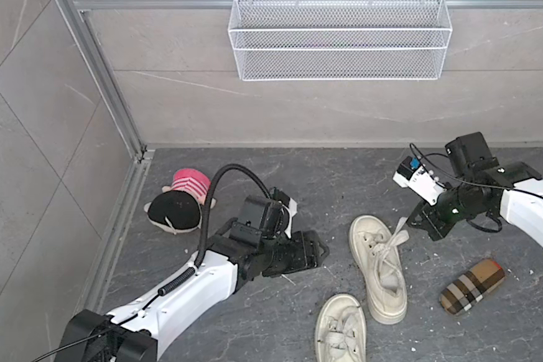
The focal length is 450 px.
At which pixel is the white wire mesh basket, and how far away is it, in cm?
(264, 46), 95.6 cm
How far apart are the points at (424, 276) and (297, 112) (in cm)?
53.0
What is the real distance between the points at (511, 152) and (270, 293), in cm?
74.6
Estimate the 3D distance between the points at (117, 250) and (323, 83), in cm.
62.5
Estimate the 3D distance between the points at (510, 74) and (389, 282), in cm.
59.0
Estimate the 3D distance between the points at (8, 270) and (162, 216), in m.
0.29
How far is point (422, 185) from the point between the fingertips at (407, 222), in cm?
11.2
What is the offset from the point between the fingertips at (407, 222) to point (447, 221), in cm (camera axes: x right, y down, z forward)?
5.4, -1.1, -9.8
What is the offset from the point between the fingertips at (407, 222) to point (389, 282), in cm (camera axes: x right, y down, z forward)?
-3.3, 12.3, 2.9
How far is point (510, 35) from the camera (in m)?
1.02
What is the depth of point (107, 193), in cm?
114.6
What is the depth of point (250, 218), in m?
0.70
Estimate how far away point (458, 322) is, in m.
0.92
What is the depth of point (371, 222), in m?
1.03
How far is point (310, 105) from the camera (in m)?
1.17
